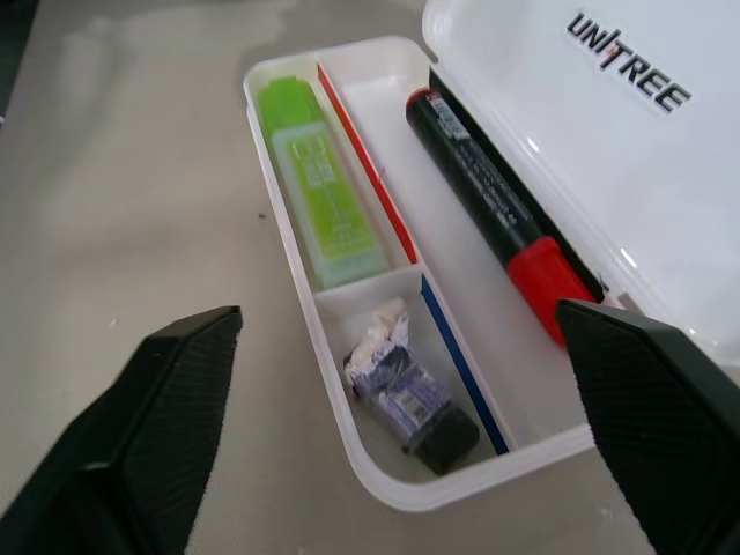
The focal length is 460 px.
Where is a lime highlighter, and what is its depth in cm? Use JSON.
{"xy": [345, 253], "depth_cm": 15.0}
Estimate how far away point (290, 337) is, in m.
0.153
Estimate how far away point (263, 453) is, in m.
0.128
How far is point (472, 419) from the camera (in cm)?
12.8
